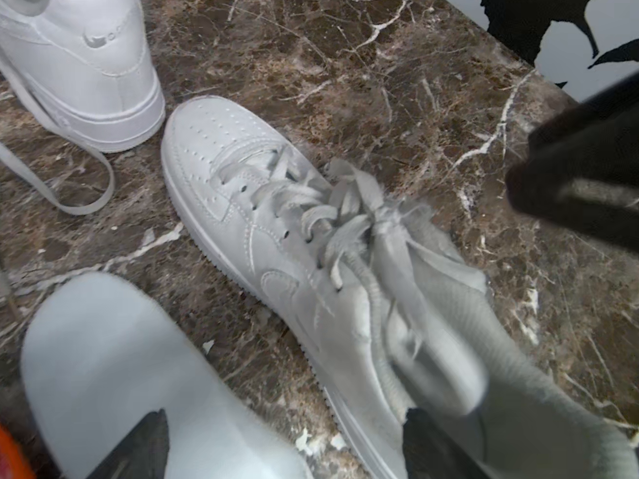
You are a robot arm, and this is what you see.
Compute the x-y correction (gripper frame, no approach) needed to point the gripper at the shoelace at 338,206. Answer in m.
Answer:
It's 0.030 m to the right and 0.027 m up.
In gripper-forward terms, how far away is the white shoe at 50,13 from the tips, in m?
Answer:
0.138 m.
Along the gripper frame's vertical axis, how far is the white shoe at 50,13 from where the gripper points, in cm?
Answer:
The gripper should go 10.9 cm up.
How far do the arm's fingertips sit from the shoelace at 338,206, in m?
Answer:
Something like 0.101 m.
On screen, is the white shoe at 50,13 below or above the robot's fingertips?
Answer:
In the image, the white shoe at 50,13 is above the robot's fingertips.
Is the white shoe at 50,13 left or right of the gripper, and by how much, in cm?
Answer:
From here, 11.8 cm to the left.
